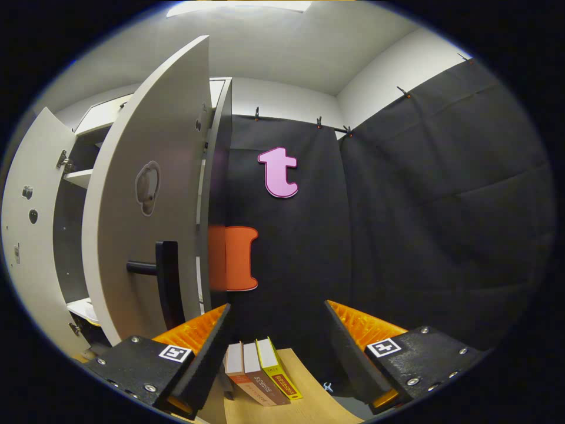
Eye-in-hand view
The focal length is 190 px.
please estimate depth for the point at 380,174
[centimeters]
81.1
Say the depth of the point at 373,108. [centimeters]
121.1
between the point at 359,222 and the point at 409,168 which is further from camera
point at 359,222
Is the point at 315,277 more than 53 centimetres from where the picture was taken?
Yes.
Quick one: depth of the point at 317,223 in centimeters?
89.2
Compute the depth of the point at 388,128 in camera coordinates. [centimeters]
73.4
